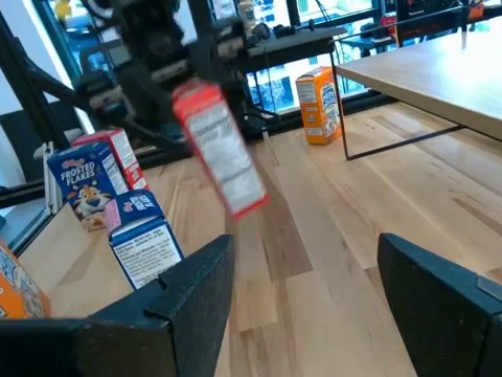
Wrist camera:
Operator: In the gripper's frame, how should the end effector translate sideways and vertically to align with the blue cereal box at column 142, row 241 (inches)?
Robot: 4.1 in to the left / 2.4 in down
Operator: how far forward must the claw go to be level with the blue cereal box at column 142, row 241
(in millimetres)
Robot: Around 110 mm
